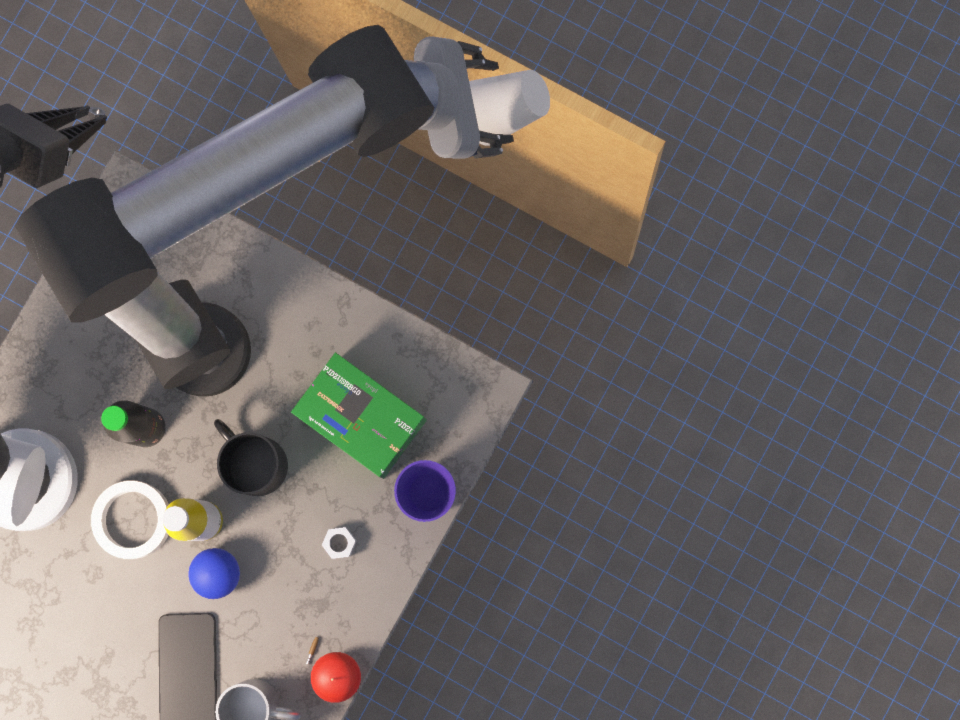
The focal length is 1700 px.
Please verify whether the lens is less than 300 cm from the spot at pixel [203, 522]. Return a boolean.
True

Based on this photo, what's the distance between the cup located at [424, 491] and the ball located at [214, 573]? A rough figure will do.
29 cm

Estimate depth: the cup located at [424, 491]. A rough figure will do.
225 cm

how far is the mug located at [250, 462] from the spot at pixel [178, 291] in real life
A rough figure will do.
29 cm

